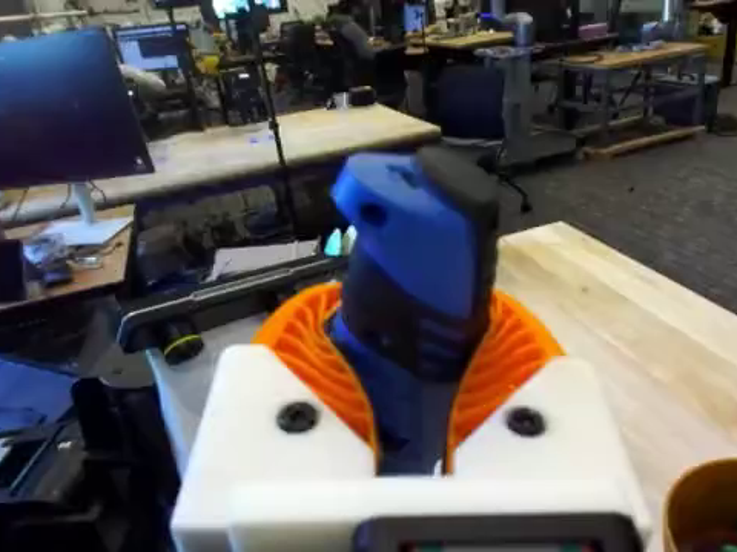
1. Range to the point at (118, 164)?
156.2 cm.
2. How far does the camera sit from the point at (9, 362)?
81.8 cm.
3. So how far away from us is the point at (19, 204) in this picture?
200.7 cm.
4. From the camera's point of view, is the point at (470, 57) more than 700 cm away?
No.
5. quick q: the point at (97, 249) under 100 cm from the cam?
No.
